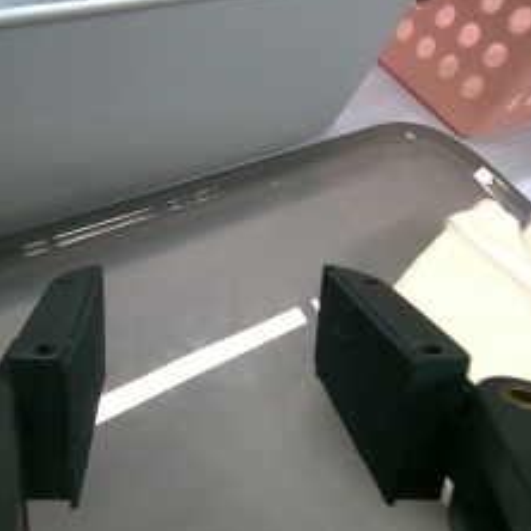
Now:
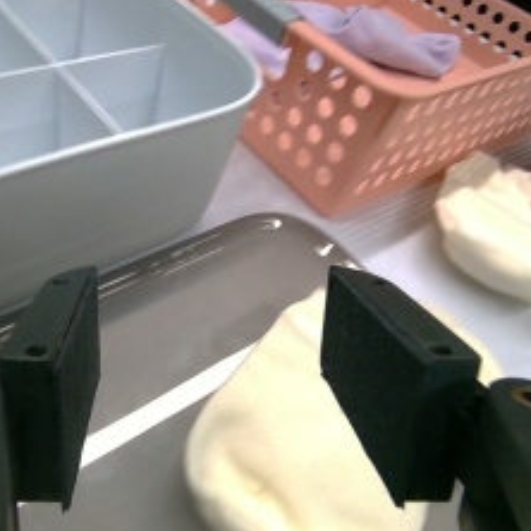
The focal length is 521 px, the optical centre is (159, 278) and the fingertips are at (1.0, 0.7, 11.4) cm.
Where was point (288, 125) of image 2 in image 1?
[434, 27]
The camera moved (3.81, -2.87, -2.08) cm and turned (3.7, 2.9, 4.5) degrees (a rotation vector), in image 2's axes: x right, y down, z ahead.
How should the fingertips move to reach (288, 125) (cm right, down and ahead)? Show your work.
In image 1: (434, 27)
Lens distortion: small
With the camera's turn undone = (434, 27) rotated by (-3.7, -2.9, -4.5) degrees = (376, 54)
Parallax in x = 376 - 288 = 88 px
Pixels from centre = 376 - 159 = 217 px
Depth = (focal length * move right - pixels from centre * move ahead) / parallax = (521 * 3.81 - 217 * (-2.08)) / 88 = (1985.01 - (-451.36)) / 88 = 2436.37 / 88 = 27.7 cm
Right of the camera = (x - centre x) * depth / focal length = (288 - 159) * 27.7 / 521 = 6.9 cm
Down from the camera = (y - centre y) * depth / focal length = (125 - 278) * 27.7 / 521 = -8.1 cm
Offset = (right, down, depth) - fingertips = (6.9, -8.1, 27.7) - (1.0, 0.7, 11.4) = (5.9, -8.8, 16.3) cm
Would closing now pinch that exact spot? no
